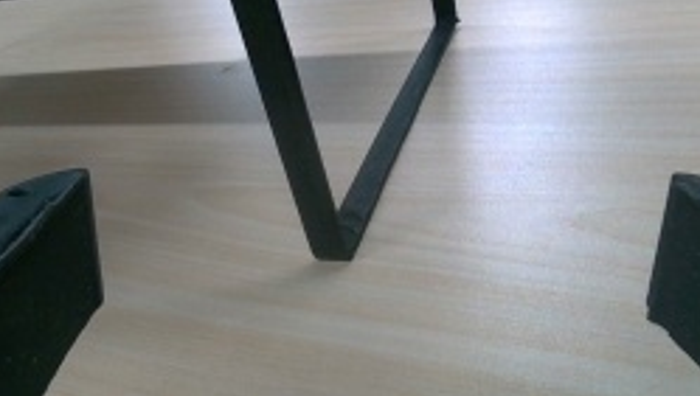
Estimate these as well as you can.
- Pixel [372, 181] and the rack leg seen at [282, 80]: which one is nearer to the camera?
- The rack leg seen at [282, 80] is closest.
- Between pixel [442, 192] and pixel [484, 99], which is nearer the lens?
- Pixel [442, 192] is nearer.
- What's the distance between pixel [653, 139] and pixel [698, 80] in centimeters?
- It comes to 6.7 centimetres.
